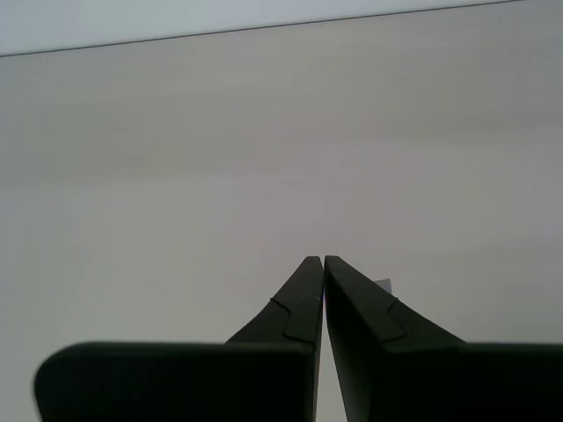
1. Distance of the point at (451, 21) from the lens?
Close to 32.6 centimeters.
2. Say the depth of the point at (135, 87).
Roughly 33.6 centimeters.
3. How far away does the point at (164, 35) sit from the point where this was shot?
Its depth is about 34.3 centimeters.
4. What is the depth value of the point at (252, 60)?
Close to 33.3 centimeters.
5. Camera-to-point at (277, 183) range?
About 30.3 centimeters.
